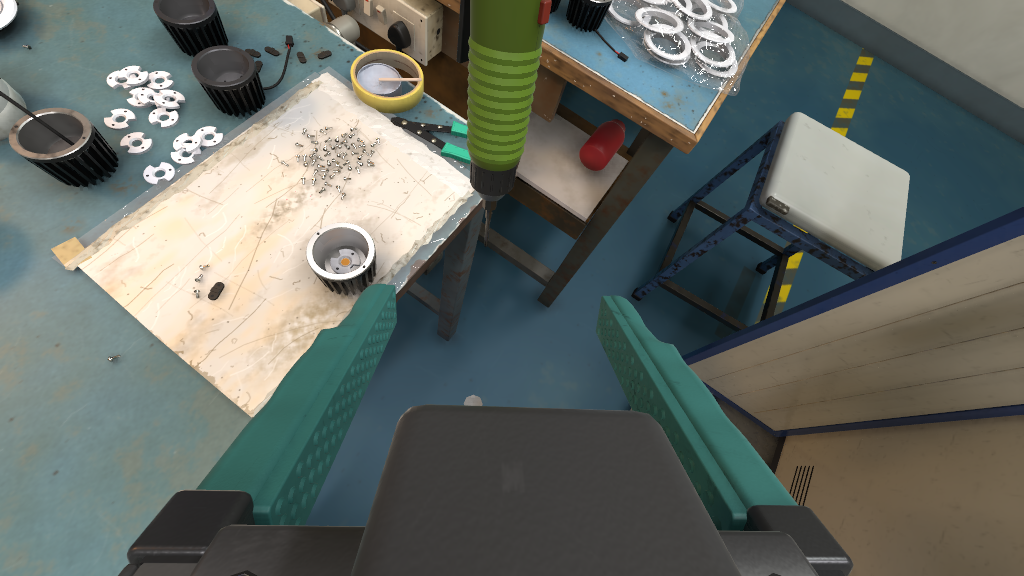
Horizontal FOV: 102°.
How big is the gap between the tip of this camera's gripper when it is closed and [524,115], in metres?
0.13

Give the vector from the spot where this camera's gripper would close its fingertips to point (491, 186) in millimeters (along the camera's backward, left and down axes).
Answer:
(-106, 8, -75)

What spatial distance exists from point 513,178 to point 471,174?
28mm

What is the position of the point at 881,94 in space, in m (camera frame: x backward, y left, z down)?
(-2.123, -1.877, -0.983)

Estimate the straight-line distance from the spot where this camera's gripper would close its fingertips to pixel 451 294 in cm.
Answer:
72.9

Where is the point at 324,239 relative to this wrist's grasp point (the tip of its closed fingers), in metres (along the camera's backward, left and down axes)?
(-0.225, 0.171, -0.054)

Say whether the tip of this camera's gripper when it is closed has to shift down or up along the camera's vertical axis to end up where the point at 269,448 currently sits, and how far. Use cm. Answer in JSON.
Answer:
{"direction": "down", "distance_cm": 2.3}

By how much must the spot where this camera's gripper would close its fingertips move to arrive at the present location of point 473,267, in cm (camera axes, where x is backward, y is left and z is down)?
(-113.5, 11.5, -7.2)

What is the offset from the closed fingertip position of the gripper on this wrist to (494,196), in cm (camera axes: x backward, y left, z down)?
(-11.5, 0.7, -7.1)

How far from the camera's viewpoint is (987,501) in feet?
2.02

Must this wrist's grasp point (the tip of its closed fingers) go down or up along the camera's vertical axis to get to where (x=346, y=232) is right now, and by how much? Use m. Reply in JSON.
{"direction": "up", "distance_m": 0.061}

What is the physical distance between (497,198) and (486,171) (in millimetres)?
26

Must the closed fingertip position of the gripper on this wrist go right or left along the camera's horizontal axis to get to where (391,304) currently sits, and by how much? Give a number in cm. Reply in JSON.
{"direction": "left", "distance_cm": 3.9}

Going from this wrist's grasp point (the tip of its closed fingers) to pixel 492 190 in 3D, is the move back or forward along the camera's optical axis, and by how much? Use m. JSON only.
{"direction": "forward", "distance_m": 0.109}

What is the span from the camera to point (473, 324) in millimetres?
1231

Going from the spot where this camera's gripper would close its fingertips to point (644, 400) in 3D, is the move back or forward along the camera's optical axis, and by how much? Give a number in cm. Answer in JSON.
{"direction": "back", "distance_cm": 4.9}

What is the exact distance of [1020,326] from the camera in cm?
55.4

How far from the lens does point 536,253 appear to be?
1.37 metres

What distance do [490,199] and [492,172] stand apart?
2.5 centimetres

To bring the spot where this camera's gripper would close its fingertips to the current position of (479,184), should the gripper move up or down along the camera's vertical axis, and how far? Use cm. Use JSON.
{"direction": "up", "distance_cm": 7.7}
